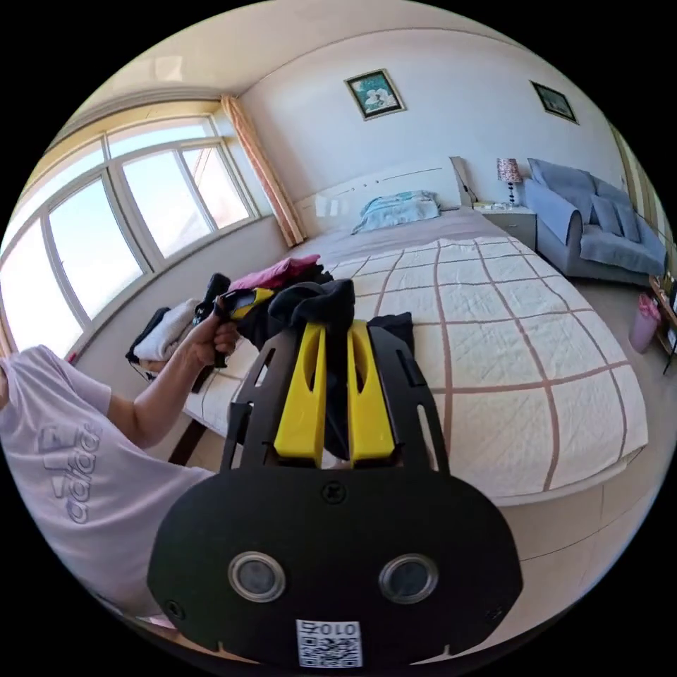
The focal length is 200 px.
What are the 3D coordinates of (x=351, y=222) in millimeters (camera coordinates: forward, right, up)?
(2040, 139, 1438)

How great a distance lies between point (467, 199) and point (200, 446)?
3.296 m

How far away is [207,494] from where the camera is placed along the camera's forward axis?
1.57 inches

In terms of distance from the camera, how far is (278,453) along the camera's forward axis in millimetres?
60

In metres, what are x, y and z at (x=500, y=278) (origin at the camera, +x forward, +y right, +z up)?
(0.478, 0.507, 0.211)

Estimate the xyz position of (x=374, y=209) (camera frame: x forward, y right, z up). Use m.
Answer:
(1.568, 0.321, 1.266)

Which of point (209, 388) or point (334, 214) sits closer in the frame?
point (209, 388)

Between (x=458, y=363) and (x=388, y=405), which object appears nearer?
(x=388, y=405)

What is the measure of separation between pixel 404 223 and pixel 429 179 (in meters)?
0.724

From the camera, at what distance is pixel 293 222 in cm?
205.6

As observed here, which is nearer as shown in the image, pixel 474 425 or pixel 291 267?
pixel 474 425

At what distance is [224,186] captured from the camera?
1.626 m

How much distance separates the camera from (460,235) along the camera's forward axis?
33.06 inches

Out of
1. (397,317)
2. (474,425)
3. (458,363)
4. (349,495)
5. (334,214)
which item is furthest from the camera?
(334,214)

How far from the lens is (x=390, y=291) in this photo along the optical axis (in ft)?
2.132

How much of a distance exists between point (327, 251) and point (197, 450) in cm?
191.0

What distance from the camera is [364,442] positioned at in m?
0.062

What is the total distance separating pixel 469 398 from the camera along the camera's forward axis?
284 millimetres

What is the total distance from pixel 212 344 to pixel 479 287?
26.99 inches

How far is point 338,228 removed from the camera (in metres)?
2.103

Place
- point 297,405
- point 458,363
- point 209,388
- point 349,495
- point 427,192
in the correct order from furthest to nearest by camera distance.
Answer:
point 427,192
point 209,388
point 458,363
point 297,405
point 349,495

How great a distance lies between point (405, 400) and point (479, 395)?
298 mm

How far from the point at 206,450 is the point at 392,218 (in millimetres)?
2440
